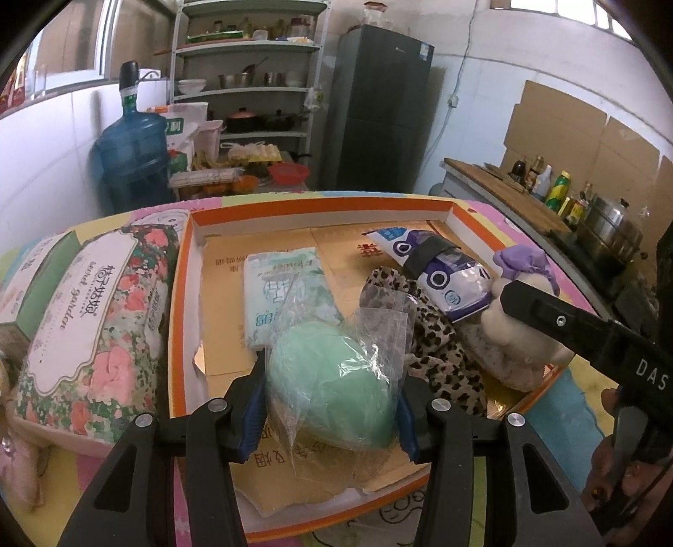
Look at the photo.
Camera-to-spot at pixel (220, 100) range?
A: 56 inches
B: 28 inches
A
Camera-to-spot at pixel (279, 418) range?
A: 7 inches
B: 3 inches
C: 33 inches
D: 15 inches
B
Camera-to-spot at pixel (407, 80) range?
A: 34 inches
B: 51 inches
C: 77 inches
B
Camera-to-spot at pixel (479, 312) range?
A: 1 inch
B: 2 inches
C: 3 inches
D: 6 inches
D
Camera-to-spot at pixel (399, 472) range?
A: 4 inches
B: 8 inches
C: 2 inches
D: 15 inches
A
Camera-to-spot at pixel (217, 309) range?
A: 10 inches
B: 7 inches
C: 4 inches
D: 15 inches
B
